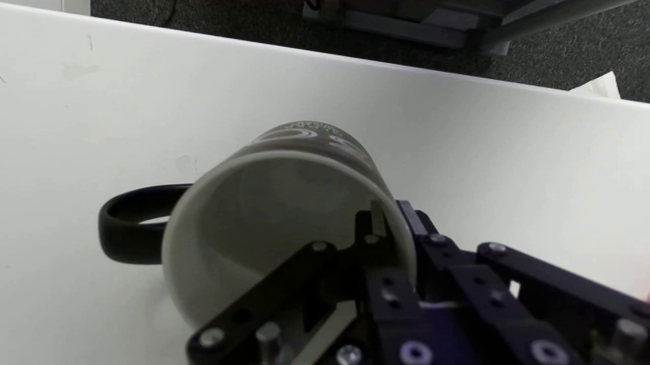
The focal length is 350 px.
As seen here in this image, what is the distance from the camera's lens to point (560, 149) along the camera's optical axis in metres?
0.26

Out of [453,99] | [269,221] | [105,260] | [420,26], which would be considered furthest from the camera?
[420,26]

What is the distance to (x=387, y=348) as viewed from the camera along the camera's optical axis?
0.235 feet

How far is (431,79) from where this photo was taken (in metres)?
0.25

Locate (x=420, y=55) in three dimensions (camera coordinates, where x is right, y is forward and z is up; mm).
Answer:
(312, 1081, 396)

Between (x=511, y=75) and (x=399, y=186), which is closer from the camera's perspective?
(x=399, y=186)

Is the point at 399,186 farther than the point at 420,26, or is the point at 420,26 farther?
the point at 420,26

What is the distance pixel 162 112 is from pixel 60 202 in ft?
0.38

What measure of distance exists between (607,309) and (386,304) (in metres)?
0.06

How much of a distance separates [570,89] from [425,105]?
3.690 ft

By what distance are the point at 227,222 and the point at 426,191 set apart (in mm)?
157

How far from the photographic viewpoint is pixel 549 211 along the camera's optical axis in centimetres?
26.7

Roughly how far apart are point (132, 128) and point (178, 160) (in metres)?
0.04

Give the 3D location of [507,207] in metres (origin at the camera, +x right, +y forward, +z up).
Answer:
(0.145, 0.268, -0.020)

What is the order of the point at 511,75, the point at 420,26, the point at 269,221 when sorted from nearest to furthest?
1. the point at 269,221
2. the point at 420,26
3. the point at 511,75

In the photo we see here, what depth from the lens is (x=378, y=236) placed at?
0.13 m

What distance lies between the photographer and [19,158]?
0.28 meters

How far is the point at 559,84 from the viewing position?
3.577 feet

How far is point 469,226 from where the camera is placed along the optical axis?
27.2 cm

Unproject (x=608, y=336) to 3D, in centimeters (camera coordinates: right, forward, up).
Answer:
(7.5, 9.1, -4.0)

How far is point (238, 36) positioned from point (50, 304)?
96.5 cm

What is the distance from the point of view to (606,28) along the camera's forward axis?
105.1cm

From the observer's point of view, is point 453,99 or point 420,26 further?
point 420,26
